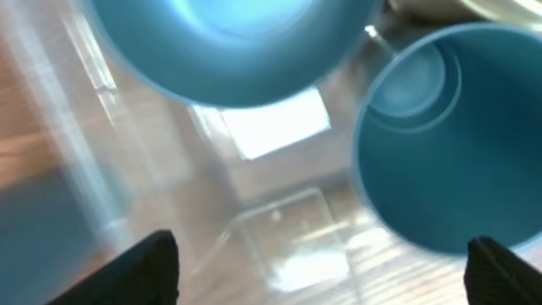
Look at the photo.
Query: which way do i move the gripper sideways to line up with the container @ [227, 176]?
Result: Left
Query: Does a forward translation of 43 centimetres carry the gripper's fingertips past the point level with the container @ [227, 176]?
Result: Yes
